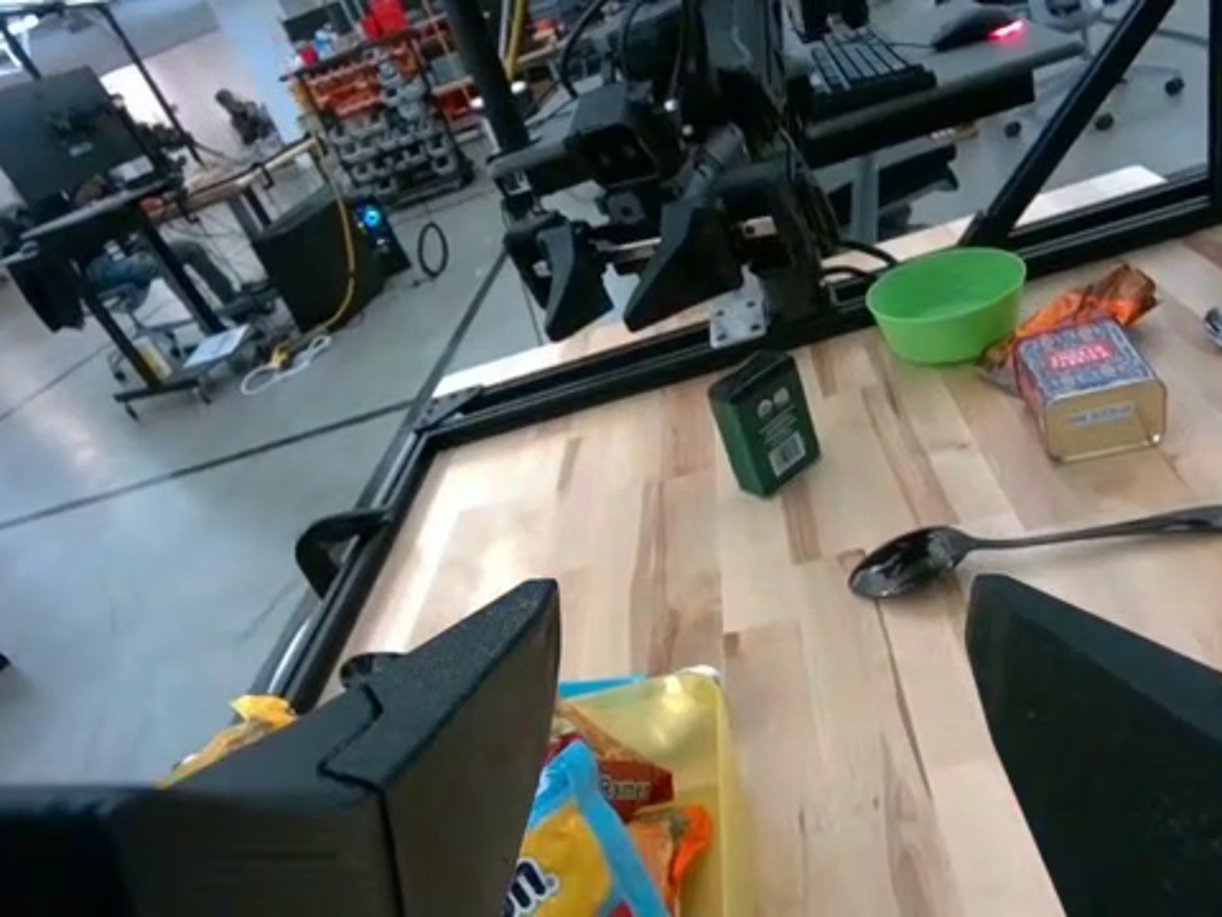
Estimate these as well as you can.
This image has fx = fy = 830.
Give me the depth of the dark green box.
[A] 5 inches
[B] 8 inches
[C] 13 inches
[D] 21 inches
[D] 21 inches
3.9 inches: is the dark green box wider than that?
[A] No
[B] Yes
[A] No
